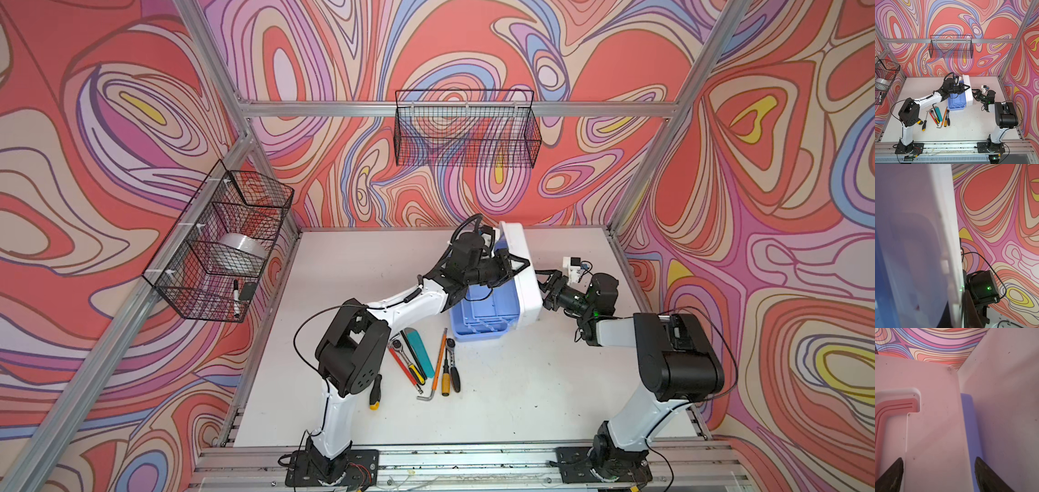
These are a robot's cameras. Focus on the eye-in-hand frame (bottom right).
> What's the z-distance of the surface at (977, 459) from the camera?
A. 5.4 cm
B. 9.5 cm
B.
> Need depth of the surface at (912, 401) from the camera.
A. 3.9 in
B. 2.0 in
A.
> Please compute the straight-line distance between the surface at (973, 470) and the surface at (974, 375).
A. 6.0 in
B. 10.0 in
B.
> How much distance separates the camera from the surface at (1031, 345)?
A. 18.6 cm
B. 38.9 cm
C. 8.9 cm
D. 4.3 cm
A.
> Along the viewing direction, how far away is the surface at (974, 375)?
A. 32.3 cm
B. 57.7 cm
A.
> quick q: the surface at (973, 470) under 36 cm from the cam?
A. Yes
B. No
A.
